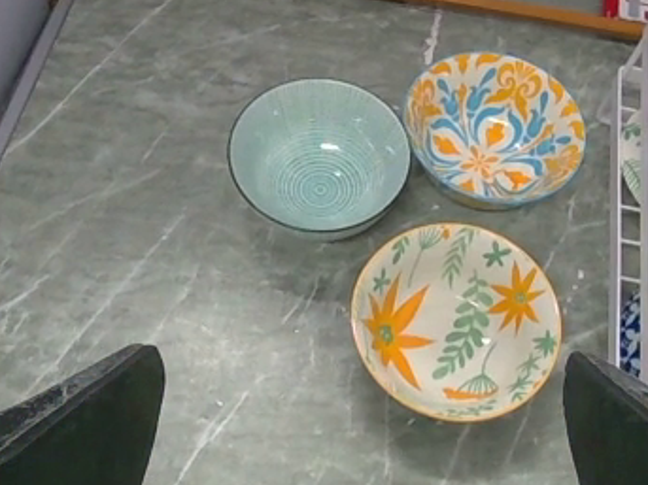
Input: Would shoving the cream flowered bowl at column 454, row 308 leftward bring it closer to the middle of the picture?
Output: Yes
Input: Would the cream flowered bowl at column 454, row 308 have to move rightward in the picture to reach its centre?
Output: No
